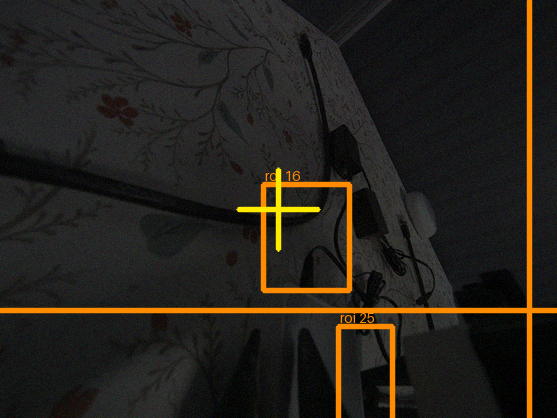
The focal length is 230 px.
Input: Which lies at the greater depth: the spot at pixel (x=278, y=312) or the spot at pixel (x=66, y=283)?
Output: spot at pixel (x=278, y=312)
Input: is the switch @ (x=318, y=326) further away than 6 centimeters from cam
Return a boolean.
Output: True
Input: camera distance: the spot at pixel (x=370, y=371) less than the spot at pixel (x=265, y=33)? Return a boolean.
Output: True
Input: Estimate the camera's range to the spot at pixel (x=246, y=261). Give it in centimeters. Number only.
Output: 12.6
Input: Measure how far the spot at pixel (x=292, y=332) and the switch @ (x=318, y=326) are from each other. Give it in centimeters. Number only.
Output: 2.2
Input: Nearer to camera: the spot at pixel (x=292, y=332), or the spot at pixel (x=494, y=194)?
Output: spot at pixel (x=292, y=332)
